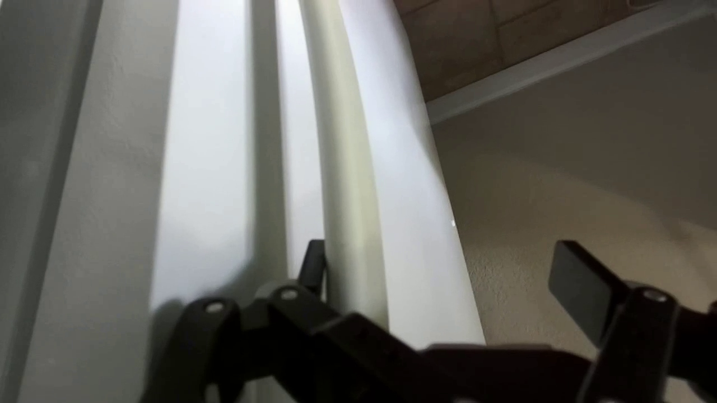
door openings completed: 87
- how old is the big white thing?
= i can't tell its age just from looking at it.
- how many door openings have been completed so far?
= 87 door openings have been completed.
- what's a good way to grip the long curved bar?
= close the fingers around it gently
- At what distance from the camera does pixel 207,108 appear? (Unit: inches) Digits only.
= 6.6
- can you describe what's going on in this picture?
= a black gripper is up close to a big white surface, with one finger tucked in beside a long, cream-colored bar. the other finger sits open on the right in front of a beige wall. there's a strip of brown tile and a white baseboard near the top right.
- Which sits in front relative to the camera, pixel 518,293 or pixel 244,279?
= pixel 244,279
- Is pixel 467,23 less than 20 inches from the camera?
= No
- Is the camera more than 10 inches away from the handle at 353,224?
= No
